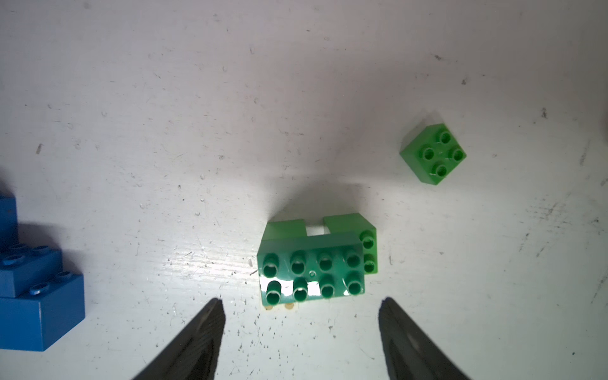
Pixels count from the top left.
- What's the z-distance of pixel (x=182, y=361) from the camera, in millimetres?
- Around 65 mm.
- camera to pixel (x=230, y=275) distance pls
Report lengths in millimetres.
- Estimated at 185 mm.
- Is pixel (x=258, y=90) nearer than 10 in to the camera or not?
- Yep.
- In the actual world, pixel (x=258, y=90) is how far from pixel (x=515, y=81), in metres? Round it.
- Close to 0.21 m.
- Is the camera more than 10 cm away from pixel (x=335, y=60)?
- Yep.
